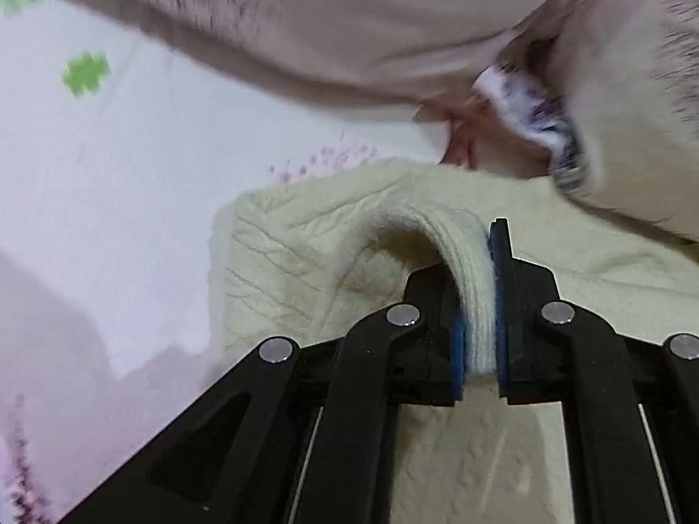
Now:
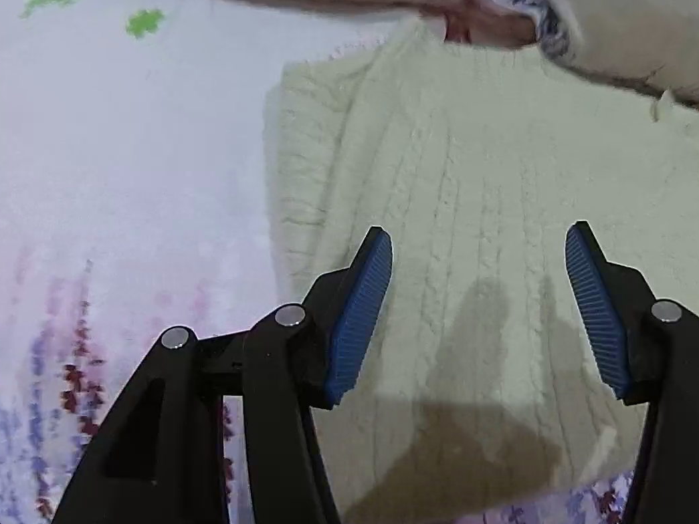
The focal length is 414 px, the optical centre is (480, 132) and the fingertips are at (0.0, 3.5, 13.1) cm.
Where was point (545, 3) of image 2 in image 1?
[570, 132]
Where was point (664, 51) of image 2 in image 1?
[685, 202]
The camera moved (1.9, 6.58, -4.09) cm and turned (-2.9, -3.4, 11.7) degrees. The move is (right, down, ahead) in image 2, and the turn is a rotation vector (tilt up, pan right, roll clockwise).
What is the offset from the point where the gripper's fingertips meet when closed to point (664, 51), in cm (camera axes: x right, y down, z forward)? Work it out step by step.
Same point in image 1: (685, 202)
Lens distortion: too large to triangulate
Depth by eye ≈ 28.5 cm
Right of the camera ≈ 13.9 cm
Down from the camera ≈ -6.1 cm
Offset = (right, down, depth) − fingertips = (13.9, -6.1, 28.5) − (0.0, 3.5, 13.1) = (13.9, -9.6, 15.4) cm
Would closing now pinch that exact spot? no
